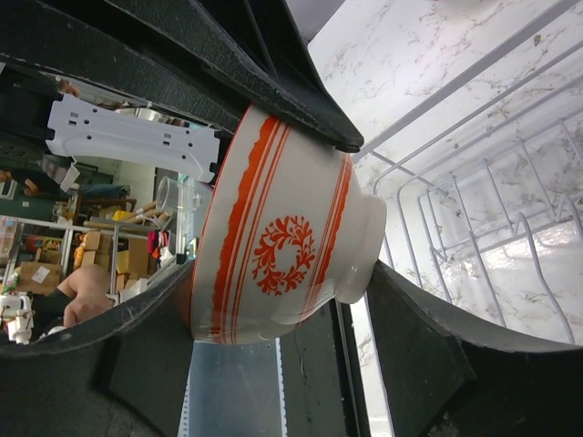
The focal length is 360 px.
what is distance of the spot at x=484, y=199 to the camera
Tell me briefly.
Close to 1.1 feet.

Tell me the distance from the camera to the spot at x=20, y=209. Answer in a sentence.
Its depth is about 14.9 feet.

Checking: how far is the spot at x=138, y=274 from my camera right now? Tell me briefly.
Estimated at 10.9 feet.

